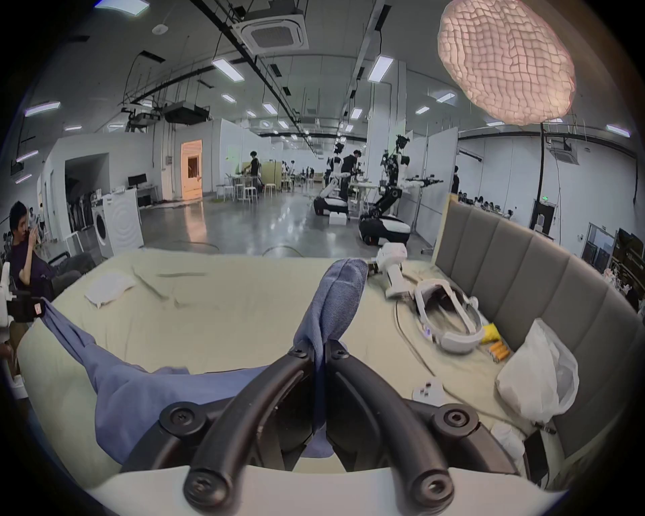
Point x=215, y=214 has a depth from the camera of 3.7 m.
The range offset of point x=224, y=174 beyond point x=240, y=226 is 2.8 m.
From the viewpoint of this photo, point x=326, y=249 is 2.3 m away.
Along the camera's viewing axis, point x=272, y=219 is 3.5 m out.
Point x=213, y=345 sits 0.4 m from the camera.
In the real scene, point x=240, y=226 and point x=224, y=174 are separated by 4.2 m, point to point.
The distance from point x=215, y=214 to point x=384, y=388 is 4.5 m.
